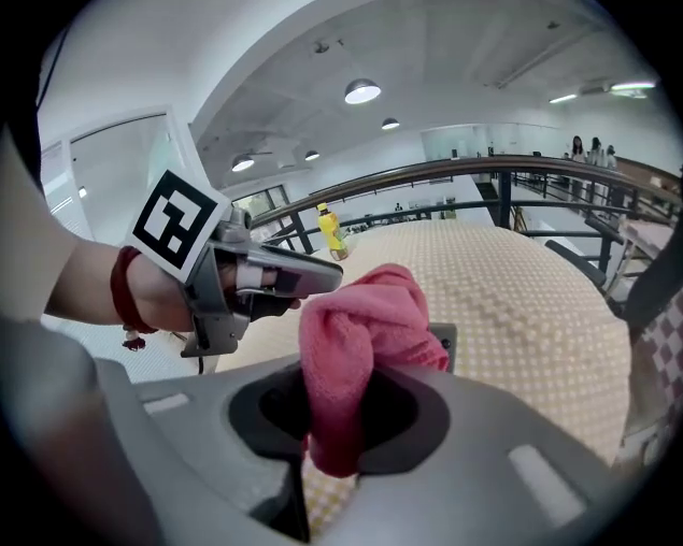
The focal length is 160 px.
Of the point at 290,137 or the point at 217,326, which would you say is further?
the point at 290,137

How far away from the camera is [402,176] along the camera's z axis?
77.0 cm

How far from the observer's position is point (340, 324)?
0.077 metres

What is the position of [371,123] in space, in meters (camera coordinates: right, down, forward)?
(1.036, -5.227, 4.386)

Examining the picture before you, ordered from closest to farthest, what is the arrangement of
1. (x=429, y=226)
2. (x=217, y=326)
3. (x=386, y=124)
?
(x=217, y=326), (x=429, y=226), (x=386, y=124)

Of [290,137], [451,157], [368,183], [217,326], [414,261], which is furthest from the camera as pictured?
[451,157]

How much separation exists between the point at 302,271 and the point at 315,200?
1074mm

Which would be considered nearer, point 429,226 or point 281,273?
point 281,273

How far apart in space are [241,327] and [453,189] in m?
7.762

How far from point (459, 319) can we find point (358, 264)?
1.162ft

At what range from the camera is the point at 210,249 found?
9.8cm

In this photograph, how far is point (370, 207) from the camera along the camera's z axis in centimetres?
698.6

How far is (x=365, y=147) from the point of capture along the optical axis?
5579 millimetres

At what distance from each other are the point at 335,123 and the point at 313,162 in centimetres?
213.5

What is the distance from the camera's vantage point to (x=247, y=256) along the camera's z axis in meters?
0.124

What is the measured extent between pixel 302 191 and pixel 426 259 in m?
8.109

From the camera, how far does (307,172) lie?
22.043 feet

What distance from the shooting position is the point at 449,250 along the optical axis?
434 mm

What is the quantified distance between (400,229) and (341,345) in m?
0.711

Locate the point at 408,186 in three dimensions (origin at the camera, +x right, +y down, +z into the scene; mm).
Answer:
(2913, -3790, 6300)

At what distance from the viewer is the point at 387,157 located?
5622mm

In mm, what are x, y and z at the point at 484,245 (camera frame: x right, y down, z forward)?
(436, -82, 396)

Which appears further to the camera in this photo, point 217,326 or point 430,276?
point 430,276
